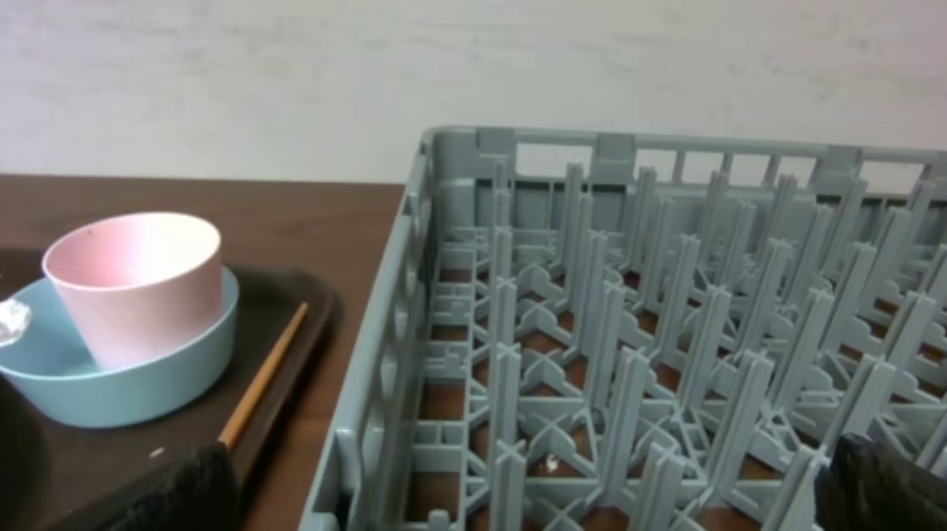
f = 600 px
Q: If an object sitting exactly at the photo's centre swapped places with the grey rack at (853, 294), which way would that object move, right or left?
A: right
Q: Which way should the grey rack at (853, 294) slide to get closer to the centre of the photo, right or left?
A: left
